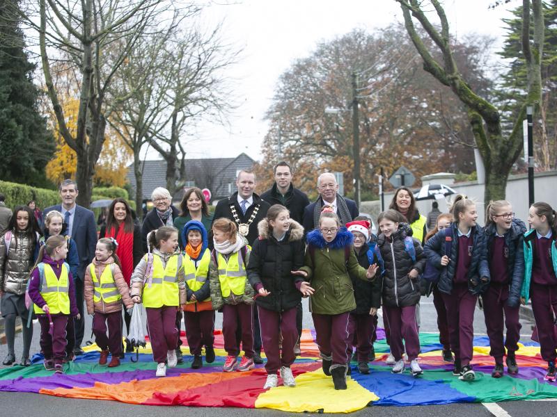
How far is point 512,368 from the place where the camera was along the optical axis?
23.3ft

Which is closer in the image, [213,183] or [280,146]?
[280,146]

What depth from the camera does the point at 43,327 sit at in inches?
302

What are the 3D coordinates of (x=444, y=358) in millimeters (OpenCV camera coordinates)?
(1945, 1758, 7910)

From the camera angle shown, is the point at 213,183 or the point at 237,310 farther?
the point at 213,183

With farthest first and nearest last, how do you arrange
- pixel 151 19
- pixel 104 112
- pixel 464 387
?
1. pixel 104 112
2. pixel 151 19
3. pixel 464 387

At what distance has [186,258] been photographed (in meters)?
7.80

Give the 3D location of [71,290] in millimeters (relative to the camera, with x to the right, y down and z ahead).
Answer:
(-2400, 948, 7824)

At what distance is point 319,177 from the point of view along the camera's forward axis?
323 inches

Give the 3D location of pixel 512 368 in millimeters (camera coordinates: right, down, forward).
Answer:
(2465, 1681, 7105)

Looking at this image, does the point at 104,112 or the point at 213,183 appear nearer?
the point at 104,112

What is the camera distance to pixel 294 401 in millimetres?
6211

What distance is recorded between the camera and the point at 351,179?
151 feet

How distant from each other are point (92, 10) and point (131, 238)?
8.78 metres

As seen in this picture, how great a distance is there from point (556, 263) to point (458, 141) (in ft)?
35.1

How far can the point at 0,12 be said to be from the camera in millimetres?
14906

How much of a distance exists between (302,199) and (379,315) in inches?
165

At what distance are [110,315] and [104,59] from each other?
19.5 m

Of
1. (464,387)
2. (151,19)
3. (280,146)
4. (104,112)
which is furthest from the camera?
(280,146)

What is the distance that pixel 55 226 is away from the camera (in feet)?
26.7

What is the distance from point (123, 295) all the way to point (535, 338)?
4.57 m

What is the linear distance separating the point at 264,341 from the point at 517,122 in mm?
10826

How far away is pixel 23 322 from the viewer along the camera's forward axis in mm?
8180
